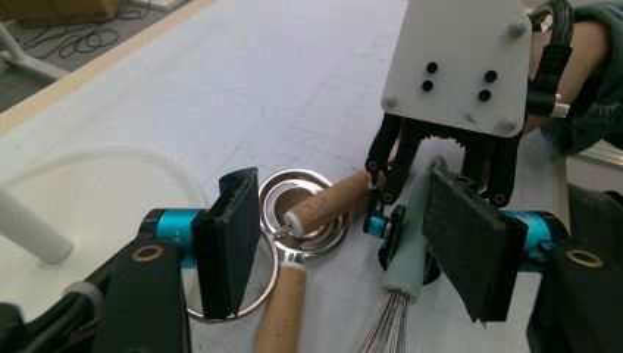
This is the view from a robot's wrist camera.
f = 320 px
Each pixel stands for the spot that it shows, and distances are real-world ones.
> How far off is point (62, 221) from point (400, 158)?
24.9 cm
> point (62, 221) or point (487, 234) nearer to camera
point (487, 234)
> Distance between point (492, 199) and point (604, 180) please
129.3 cm
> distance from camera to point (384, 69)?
38.4 cm
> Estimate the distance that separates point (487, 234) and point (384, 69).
34.6 cm
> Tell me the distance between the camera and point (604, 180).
109.3 cm
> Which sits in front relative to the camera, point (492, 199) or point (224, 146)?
point (492, 199)
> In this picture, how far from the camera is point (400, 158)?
19.1 cm
